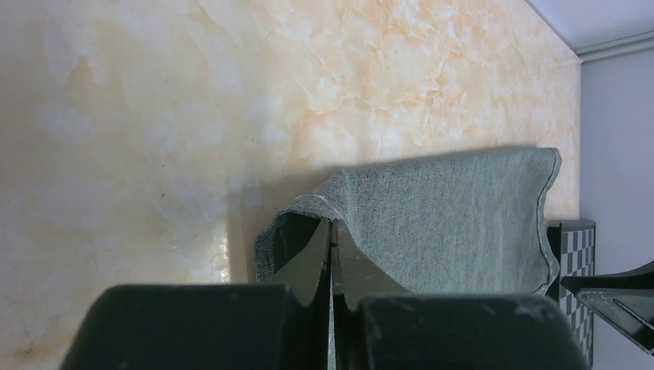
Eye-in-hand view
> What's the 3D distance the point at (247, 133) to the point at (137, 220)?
about 0.068m
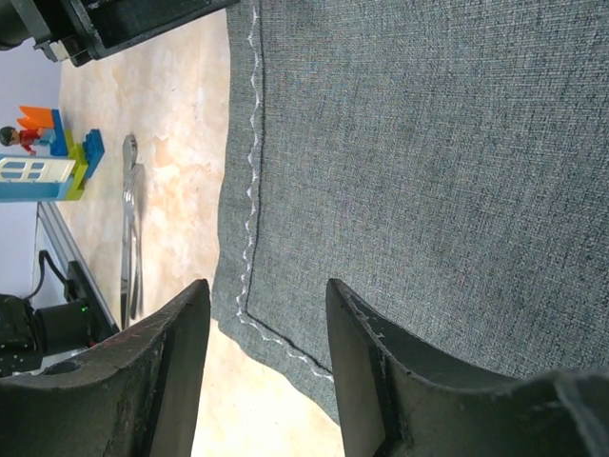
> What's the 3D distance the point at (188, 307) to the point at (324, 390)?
about 0.165m
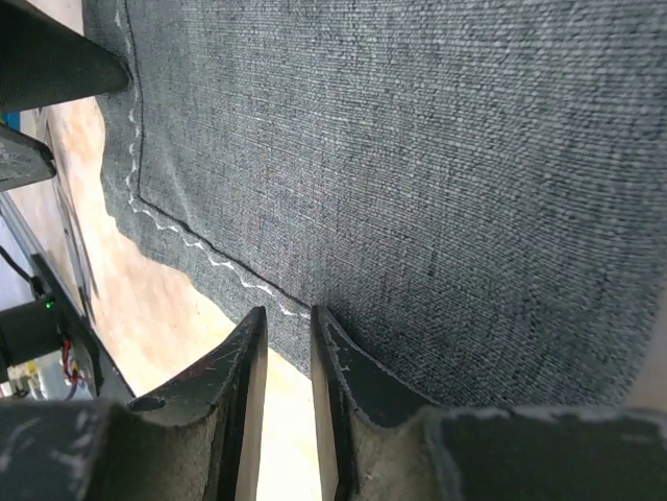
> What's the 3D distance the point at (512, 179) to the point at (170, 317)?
about 0.229m
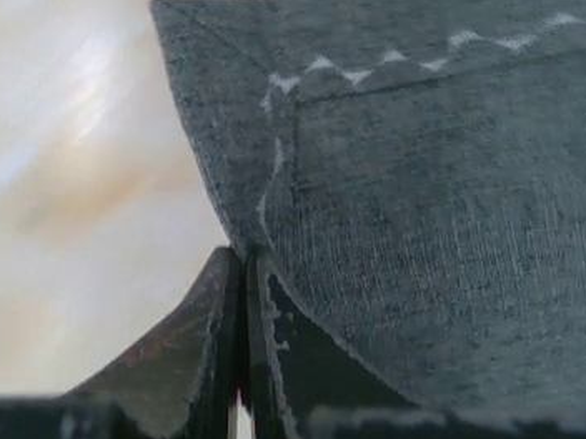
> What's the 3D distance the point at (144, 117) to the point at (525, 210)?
about 0.114m
